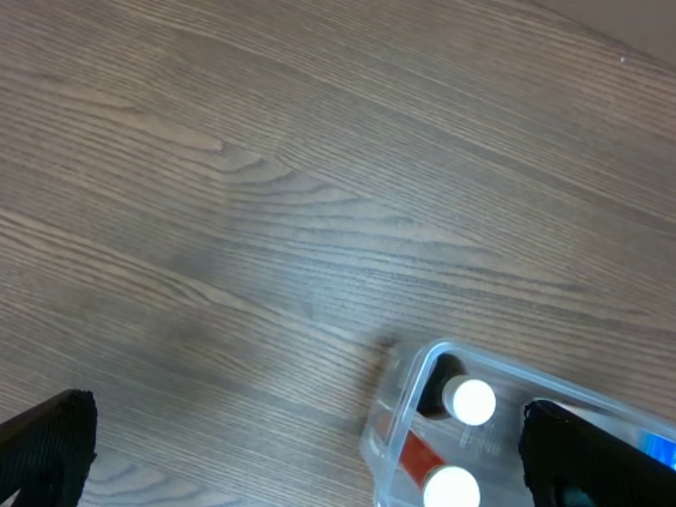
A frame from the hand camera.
I need to know: is the point at (379,403) over 20in from the camera? Answer yes or no.
Answer:
no
Depth to the point at (140,61), please. [inches]
Answer:
15.4in
Okay, the point at (634,193) versus the point at (324,410): which one's closer to the camera?
Answer:
the point at (324,410)
Estimate the true distance between the point at (140,61) and the point at (157,255). [inches]
Answer:
6.8in
From this vantage point, how far off is the point at (238,265) in inches?
Answer:
15.6in
What's the depth to the point at (14,338) in inches?
Answer:
14.0in
Say the depth of the point at (157,255). [inches]
Answer:
15.1in
